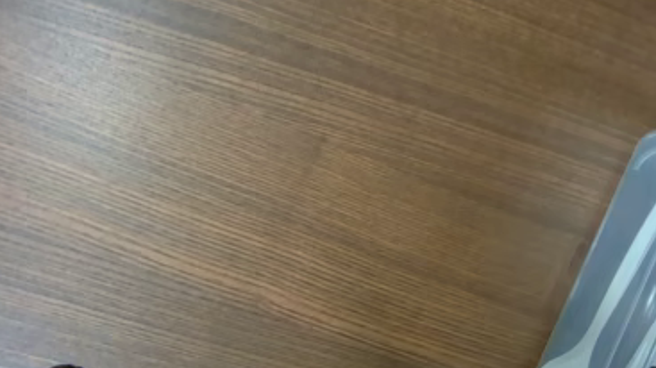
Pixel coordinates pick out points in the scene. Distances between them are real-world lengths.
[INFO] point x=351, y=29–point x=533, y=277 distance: 17.7 centimeters
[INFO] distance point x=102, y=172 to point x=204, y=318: 9.4 centimeters
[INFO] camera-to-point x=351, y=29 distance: 31.9 centimeters
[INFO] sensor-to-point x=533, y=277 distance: 33.3 centimeters
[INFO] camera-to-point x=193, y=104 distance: 31.4 centimeters
